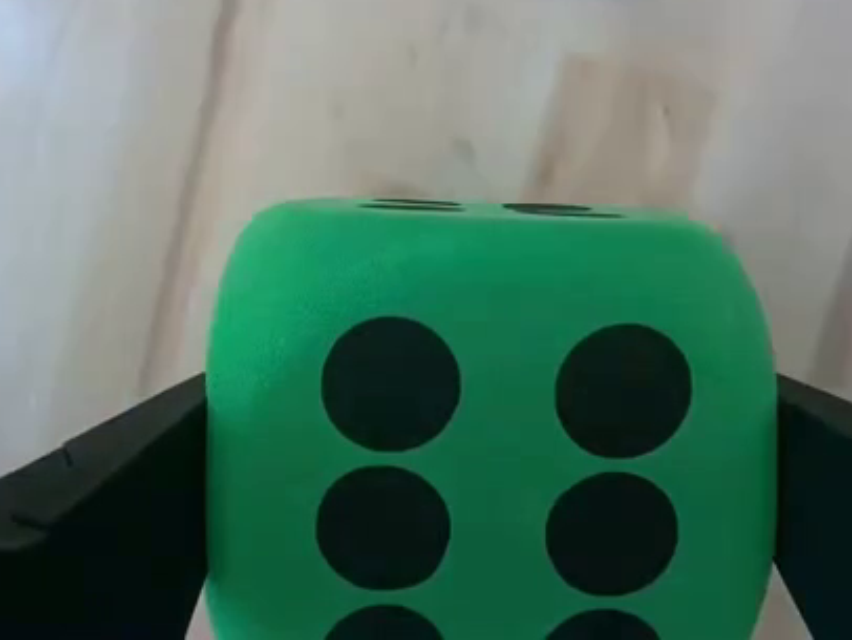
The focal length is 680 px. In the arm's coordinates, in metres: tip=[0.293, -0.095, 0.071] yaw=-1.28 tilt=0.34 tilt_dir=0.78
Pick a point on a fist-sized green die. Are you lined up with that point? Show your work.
Fist-sized green die: pixel (494, 431)
Spot straight below the gripper: (488, 387)
Gap right in the image ≈ 0.002 m
Gap up in the image ≈ 0.001 m
Image right, in the arm's axes = (cos(yaw), sin(yaw)) = (cos(-1.28), sin(-1.28)) = (0.287, -0.958)
Image up, in the arm's axes = (-sin(yaw), cos(yaw)) = (0.958, 0.287)
Move = gap right * image right + gap up * image up = 0.002 * (0.287, -0.958) + 0.001 * (0.958, 0.287) = (0.002, -0.002) m
New position = tip + move = (0.293, -0.095) + (0.002, -0.002) = (0.295, -0.097) m
Length of the move = sqrt(0.002^2 + (-0.002)^2) = 0.003 m
Lined up (within 0.02 m)? 0.003 < 0.02, so yes
